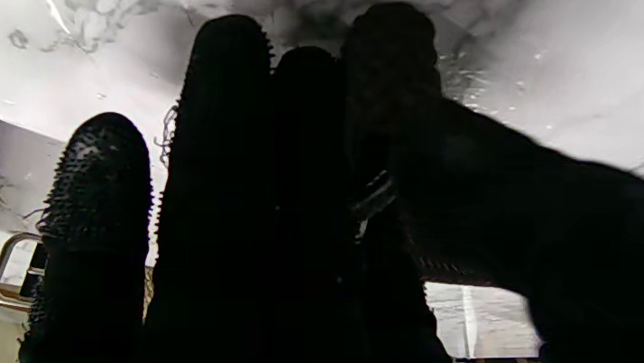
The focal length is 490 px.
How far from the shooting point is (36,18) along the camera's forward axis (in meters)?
0.113

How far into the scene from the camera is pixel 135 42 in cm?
12.2

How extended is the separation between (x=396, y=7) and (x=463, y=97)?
47 millimetres

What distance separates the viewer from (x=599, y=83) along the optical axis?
13.6 cm

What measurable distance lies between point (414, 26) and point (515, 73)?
0.042 metres

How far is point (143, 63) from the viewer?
0.428ft

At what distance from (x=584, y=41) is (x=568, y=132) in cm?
4.8

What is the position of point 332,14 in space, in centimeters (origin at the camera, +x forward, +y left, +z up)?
(11.2, -0.2, 3.9)

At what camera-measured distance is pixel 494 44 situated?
0.121 m

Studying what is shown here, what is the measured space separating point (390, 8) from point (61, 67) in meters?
0.092

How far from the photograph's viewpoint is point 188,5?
10.9 centimetres

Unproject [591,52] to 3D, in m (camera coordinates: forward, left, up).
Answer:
(0.123, -0.066, 0.032)

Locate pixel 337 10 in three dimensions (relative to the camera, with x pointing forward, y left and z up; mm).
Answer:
(110, -4, 39)

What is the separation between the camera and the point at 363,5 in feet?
0.356

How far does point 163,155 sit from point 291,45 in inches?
3.41

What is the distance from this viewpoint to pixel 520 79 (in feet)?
0.442

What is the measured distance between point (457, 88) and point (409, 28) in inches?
1.64

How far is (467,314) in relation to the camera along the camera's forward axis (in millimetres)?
526
